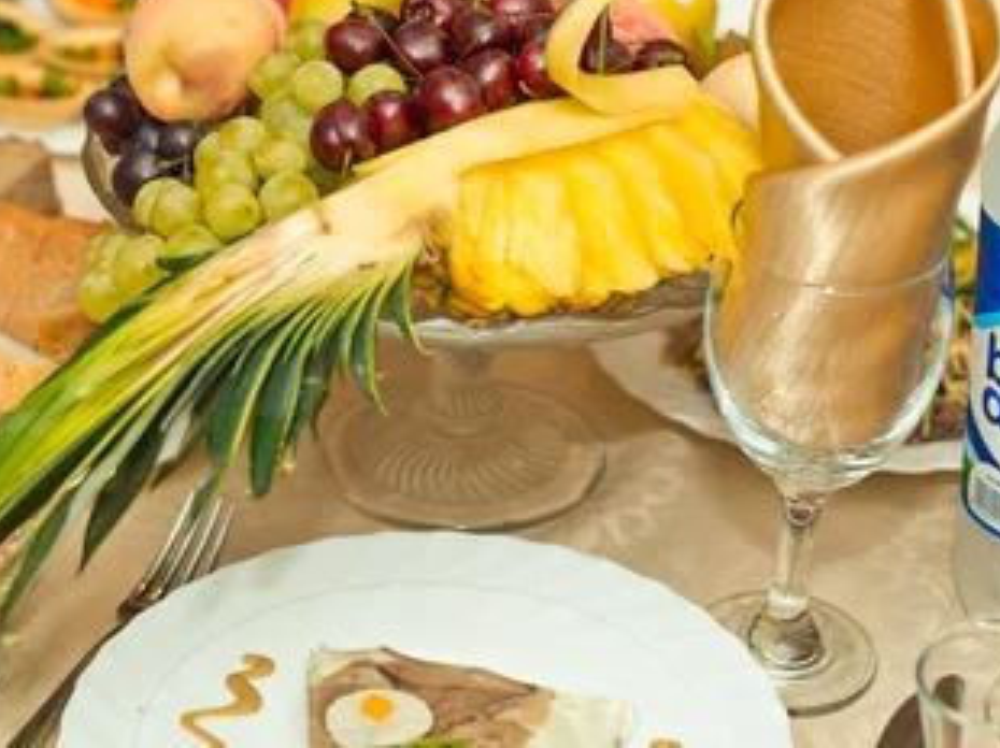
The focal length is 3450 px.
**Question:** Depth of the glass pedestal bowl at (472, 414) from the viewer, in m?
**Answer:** 1.58 m

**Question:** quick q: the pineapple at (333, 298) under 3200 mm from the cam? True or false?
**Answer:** true

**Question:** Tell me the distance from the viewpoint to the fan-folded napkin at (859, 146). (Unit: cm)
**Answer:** 138 cm

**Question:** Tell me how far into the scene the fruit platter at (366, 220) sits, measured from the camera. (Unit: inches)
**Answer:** 54 in

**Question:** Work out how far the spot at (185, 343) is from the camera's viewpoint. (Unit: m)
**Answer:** 1.33 m

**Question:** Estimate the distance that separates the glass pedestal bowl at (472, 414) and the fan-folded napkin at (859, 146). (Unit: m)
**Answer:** 0.28 m

